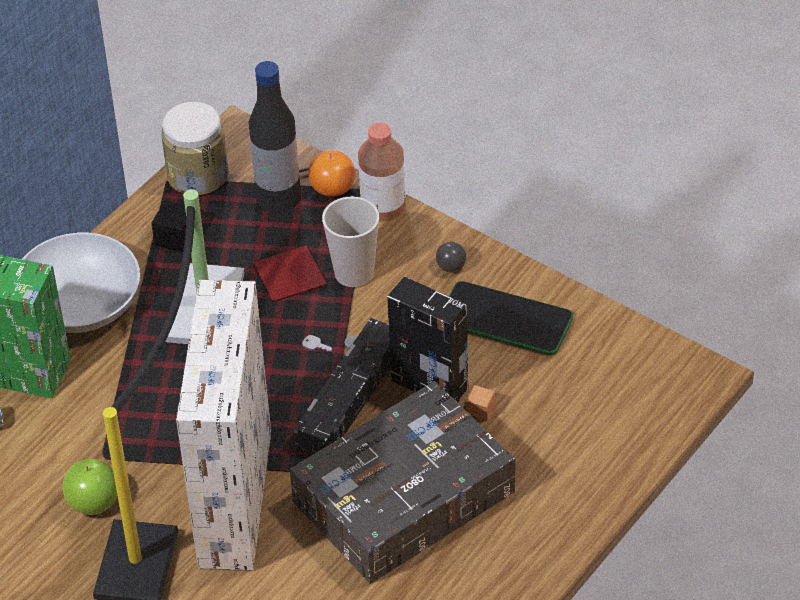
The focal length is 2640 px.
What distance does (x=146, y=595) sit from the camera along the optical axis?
3.08m

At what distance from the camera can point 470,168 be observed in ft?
15.55

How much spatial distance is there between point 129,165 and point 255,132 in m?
1.40

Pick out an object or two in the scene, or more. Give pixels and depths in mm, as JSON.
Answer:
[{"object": "box", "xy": [402, 481], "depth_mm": 3115}, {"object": "cube", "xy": [480, 402], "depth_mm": 3242}]

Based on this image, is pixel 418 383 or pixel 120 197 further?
pixel 120 197

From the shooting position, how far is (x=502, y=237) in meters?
4.62

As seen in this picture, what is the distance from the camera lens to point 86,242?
343.7cm

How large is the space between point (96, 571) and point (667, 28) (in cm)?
220.4

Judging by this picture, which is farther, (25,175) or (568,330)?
(25,175)

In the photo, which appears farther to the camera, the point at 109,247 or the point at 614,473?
the point at 109,247

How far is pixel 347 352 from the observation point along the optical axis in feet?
10.78

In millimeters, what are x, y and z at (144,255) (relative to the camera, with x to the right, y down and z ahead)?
(-335, -58, 3463)

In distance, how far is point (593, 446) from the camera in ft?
10.58

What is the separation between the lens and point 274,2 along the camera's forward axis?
5055mm

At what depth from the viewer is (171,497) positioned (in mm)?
3193

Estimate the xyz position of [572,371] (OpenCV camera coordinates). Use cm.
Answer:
(21.6, 9.0, 330.7)

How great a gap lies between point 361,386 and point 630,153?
1.62 meters

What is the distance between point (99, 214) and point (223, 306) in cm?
98.2
